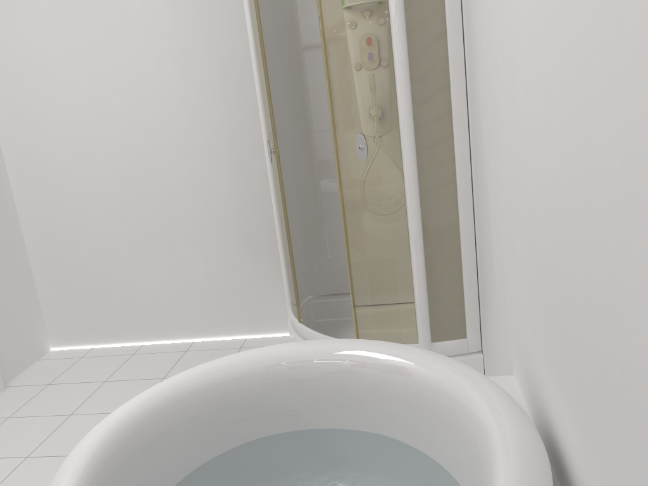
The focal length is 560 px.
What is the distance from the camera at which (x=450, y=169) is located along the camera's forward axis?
83.7 inches

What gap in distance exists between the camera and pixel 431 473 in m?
1.31

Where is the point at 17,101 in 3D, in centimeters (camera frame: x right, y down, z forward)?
(-175, -81, 320)

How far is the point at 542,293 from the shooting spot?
1144 mm

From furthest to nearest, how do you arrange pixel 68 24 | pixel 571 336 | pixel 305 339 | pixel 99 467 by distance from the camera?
pixel 68 24 > pixel 305 339 > pixel 99 467 > pixel 571 336

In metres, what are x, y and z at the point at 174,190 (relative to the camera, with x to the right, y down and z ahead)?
(-0.86, -0.30, 3.21)

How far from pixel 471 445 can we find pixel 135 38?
9.00 feet

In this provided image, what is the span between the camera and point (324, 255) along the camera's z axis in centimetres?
317

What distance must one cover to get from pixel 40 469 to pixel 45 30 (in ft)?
7.44

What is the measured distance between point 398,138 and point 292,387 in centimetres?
104

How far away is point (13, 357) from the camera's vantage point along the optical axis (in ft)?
10.6

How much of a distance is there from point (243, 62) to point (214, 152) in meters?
0.51

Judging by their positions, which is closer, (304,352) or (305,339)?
(304,352)

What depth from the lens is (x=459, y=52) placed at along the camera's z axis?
2025 mm

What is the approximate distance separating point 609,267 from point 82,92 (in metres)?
3.08

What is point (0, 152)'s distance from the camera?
3.28 metres

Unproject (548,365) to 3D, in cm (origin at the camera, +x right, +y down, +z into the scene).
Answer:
(46, 25, 114)

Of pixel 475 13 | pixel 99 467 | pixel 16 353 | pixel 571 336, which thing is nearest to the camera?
pixel 571 336

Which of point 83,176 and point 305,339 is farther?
point 83,176

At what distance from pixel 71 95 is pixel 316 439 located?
2.56 metres

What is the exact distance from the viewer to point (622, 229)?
689mm

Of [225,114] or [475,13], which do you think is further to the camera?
[225,114]

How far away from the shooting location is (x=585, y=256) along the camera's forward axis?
0.84m
